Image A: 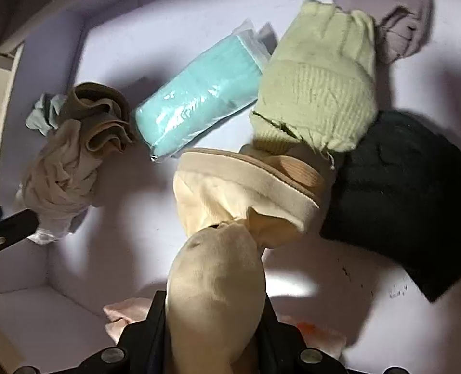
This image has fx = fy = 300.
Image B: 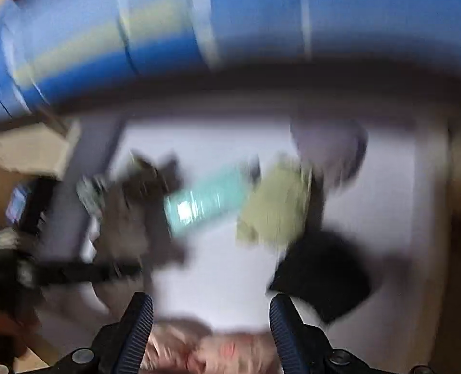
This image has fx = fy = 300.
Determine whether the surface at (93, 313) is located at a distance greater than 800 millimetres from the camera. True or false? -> false
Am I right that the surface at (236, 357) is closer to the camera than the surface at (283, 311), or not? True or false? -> false
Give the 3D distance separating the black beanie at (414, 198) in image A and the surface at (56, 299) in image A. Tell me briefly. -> They're about 316 millimetres apart.
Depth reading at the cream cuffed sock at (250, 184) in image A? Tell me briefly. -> Its depth is about 113 millimetres.
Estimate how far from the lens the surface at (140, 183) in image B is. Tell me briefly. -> Depth: 338 millimetres.
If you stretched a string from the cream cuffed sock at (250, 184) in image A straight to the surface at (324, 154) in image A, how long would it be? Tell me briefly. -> It comes to 40 millimetres.
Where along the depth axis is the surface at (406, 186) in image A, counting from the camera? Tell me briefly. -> I'd say 112 millimetres.
